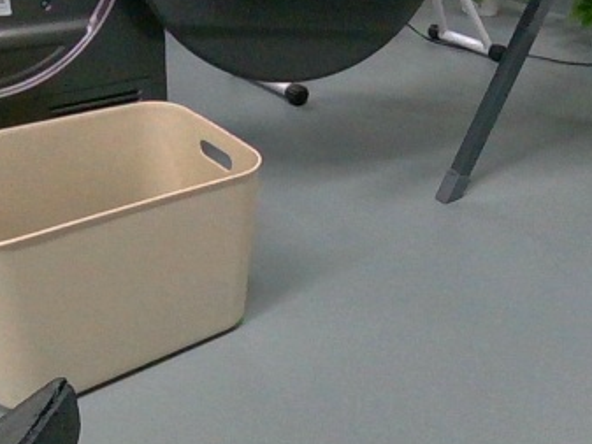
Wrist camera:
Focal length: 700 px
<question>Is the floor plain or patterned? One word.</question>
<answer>Plain</answer>
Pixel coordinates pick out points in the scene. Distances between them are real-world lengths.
<question>So how far is point (297, 316) from point (236, 186)?</question>
<answer>In the real scene, point (297, 316) and point (236, 186) are separated by 26.5 centimetres, point to point.</answer>
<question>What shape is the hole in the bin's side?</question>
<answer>A rounded, elongated slot</answer>
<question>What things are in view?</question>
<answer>A beige bin, a dark rounded panel, a black box-like object with a clear tube in front, a slanted dark leg, white legs with black feet, a cable, a bit of greenery and a dark gripper tip on a grey floor.</answer>
<question>In terms of depth, which comes first from the camera: point (188, 121) or the hamper at (90, 243)?</question>
<answer>Measured from the camera, the closer of point (188, 121) and the hamper at (90, 243) is the hamper at (90, 243).</answer>
<question>What's the spatial distance between the hamper at (90, 243) and point (120, 404)?</question>
<answer>A string stretched from the hamper at (90, 243) to point (120, 404) would measure 21.8 centimetres.</answer>
